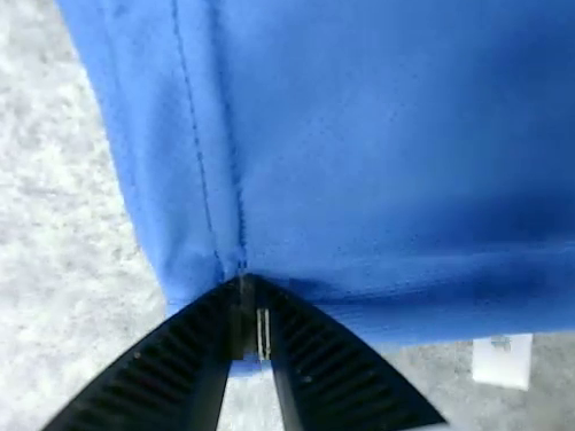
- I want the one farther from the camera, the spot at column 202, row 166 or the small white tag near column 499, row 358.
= small white tag near column 499, row 358
